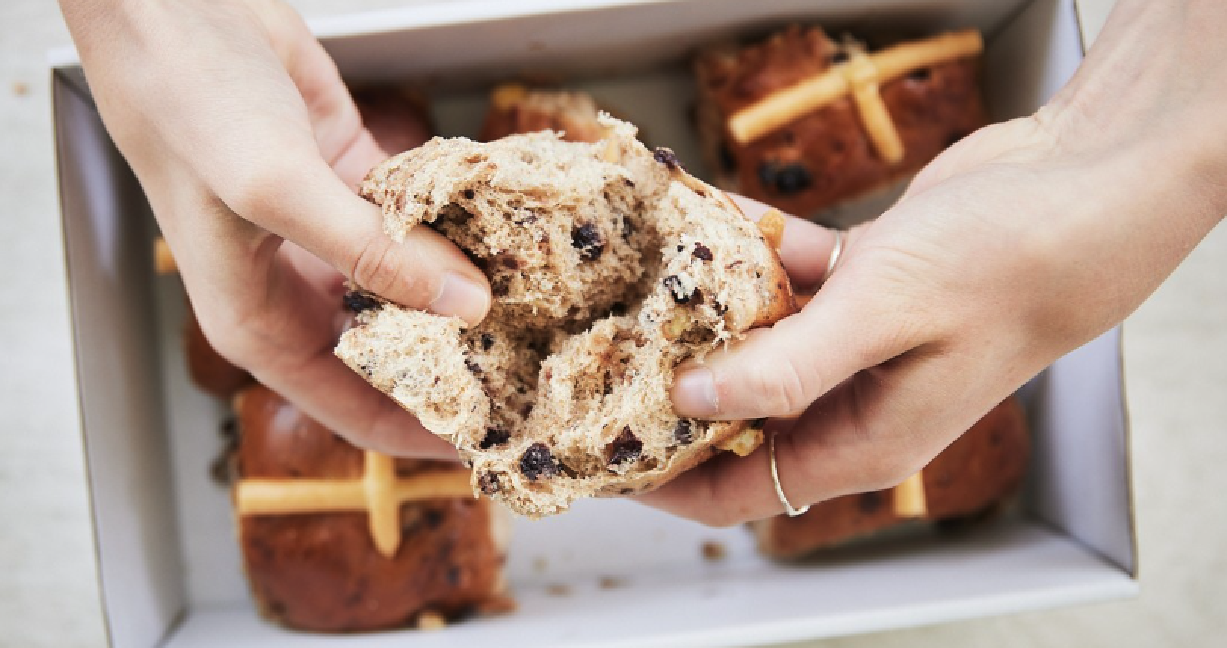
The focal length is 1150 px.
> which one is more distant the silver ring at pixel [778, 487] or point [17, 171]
Point [17, 171]
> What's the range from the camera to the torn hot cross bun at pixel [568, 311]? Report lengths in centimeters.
26.6 cm
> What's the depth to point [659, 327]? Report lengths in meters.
0.247 m
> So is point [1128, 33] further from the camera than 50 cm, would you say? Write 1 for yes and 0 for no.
0
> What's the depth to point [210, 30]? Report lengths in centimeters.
26.7 cm
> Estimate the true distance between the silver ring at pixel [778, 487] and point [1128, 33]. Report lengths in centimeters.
14.2 cm
